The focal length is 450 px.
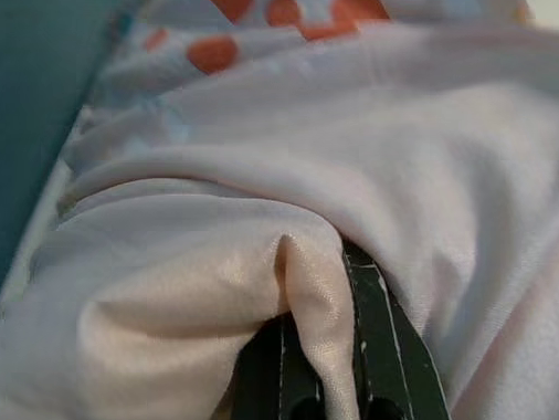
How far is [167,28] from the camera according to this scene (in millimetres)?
193

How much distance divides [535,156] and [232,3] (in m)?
0.133

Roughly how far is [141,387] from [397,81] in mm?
121

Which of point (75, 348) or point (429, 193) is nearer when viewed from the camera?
point (75, 348)

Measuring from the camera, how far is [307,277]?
0.230 feet

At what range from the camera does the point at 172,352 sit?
0.230ft

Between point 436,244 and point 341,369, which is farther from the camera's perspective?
point 436,244

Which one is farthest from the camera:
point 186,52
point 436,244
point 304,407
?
point 186,52

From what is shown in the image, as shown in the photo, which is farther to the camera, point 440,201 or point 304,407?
point 440,201

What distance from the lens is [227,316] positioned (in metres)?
0.071

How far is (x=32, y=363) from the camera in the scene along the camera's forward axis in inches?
2.81

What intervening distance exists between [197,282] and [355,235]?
1.30 inches

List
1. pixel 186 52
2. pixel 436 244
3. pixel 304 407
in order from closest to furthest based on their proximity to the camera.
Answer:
pixel 304 407 < pixel 436 244 < pixel 186 52

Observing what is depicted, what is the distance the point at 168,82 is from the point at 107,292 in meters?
0.125

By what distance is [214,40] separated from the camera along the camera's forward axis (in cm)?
17.8

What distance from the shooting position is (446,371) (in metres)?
0.079

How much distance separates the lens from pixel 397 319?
0.073m

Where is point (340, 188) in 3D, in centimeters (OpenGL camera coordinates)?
(1.3, 0.5, -9.7)

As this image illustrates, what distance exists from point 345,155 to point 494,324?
2.02 inches

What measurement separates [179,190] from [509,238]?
0.079 m

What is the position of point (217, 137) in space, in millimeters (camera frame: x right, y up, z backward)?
(-19, 22, -139)

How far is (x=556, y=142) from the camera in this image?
112 millimetres

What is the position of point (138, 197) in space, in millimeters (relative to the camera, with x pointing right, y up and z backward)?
(-35, 3, -113)
